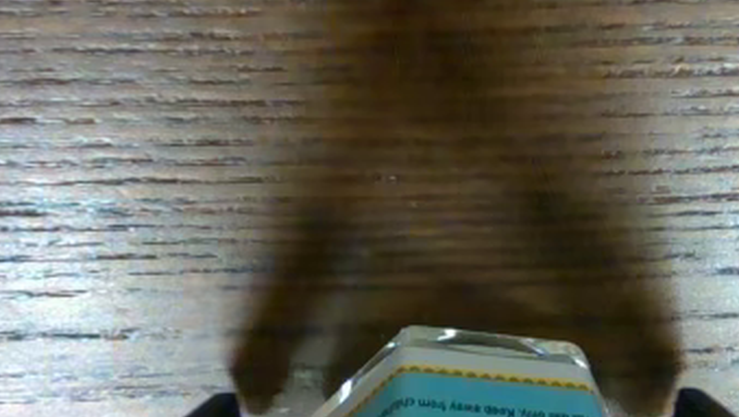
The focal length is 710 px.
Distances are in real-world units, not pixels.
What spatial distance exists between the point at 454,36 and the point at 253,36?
0.020 meters

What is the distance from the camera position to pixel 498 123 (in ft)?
0.242

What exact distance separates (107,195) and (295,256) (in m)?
0.022

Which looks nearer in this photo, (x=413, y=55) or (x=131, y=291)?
(x=413, y=55)

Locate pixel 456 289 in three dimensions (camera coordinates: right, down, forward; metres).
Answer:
(0.011, 0.010, 0.087)

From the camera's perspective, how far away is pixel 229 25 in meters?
0.072

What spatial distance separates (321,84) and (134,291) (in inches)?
1.51

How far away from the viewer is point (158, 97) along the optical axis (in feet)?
0.252

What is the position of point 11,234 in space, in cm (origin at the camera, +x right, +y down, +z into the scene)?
(-4.2, 0.3, 9.0)

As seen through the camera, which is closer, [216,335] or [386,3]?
[386,3]

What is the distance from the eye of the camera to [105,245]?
89 mm

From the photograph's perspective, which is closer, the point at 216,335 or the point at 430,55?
the point at 430,55

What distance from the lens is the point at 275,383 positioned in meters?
0.100

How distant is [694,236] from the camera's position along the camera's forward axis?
8.0cm

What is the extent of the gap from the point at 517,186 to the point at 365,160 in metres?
0.017

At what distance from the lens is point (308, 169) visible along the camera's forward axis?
3.14 inches

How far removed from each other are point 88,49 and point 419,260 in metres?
0.042

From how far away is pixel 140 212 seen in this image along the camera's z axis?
86mm

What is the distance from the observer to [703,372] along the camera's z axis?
0.301 feet

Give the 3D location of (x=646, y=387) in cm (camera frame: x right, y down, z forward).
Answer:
(3.8, 2.5, 9.4)

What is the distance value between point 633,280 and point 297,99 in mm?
45
